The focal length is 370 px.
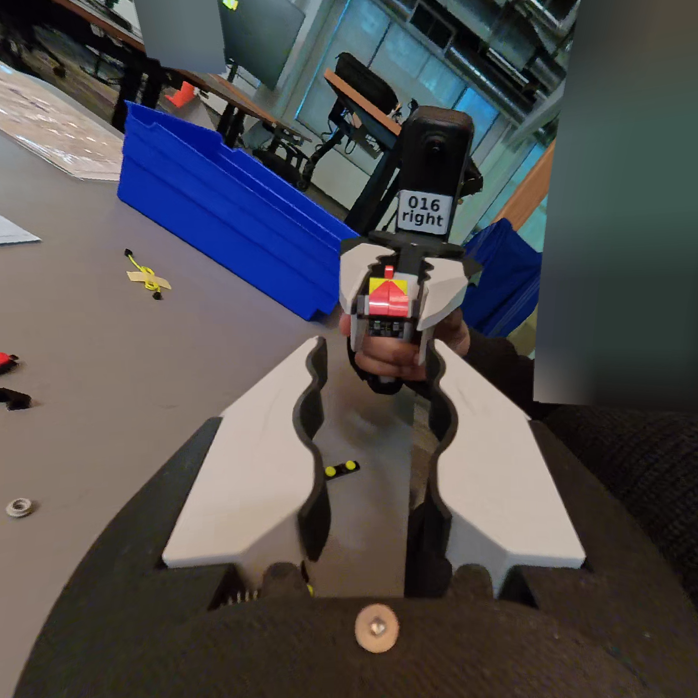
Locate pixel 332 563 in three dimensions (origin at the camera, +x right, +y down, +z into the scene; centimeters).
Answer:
(-1.0, 13.6, 22.3)

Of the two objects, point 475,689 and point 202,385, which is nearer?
point 475,689

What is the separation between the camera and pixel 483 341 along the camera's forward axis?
37.4 cm

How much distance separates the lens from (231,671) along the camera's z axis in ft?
0.14

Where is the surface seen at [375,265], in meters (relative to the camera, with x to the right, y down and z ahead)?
(0.015, -0.044, 0.199)

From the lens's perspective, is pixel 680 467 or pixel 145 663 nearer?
pixel 145 663

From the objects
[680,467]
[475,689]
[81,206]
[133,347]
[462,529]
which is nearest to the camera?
[475,689]

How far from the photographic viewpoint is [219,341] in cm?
35.3

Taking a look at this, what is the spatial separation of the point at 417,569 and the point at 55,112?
0.75 meters

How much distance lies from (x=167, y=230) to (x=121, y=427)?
328 millimetres

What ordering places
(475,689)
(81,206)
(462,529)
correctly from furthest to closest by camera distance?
(81,206) > (462,529) > (475,689)

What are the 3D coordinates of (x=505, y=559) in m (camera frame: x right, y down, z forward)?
(0.027, 0.036, 0.058)

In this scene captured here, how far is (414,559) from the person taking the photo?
261 mm

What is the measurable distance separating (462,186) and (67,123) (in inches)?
55.07

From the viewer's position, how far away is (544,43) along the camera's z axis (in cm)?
369.9

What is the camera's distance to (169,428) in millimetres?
246

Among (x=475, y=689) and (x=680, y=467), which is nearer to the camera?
(x=475, y=689)

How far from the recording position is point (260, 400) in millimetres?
101

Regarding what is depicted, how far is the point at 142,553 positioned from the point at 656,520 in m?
0.20

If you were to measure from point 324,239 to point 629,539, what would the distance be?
0.62 meters

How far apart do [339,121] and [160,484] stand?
2057 millimetres

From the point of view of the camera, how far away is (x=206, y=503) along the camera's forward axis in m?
0.07

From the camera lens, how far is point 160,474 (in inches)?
3.16
